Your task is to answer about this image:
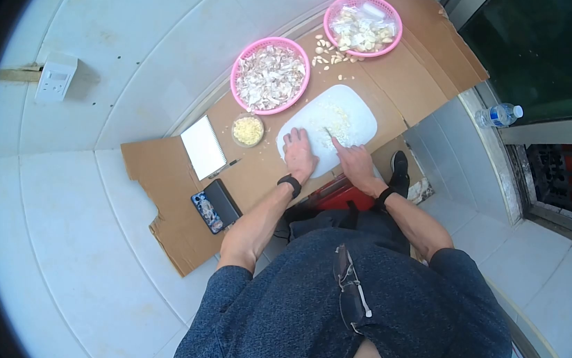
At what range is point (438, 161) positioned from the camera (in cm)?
96.0

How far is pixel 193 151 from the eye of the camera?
0.756 meters

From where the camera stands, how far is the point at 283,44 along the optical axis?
22.80 inches

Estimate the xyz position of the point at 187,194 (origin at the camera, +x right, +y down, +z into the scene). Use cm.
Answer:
(-34.8, 5.5, 69.5)

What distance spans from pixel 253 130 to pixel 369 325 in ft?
1.945

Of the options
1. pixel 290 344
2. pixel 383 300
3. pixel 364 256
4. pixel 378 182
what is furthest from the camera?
pixel 378 182

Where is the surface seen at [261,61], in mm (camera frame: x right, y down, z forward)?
(-83, -368, 596)

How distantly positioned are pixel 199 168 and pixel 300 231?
1.480 feet

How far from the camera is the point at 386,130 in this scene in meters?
0.605

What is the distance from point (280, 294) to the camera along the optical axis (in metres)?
0.252

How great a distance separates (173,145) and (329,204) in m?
0.709

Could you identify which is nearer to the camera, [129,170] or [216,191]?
[129,170]

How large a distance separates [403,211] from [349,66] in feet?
1.589

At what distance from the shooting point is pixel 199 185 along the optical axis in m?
0.754

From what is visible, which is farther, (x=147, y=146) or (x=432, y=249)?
(x=147, y=146)

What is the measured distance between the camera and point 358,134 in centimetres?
62.8

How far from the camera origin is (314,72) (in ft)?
2.071

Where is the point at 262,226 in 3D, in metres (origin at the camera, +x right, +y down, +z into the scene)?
(-0.049, 0.098, 0.430)

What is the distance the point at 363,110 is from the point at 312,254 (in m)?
0.473

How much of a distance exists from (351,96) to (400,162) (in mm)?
880

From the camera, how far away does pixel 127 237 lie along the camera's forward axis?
446mm

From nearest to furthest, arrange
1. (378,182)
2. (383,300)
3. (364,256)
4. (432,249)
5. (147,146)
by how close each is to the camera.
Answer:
1. (383,300)
2. (364,256)
3. (432,249)
4. (378,182)
5. (147,146)

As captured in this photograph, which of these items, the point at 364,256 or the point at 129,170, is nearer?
the point at 364,256
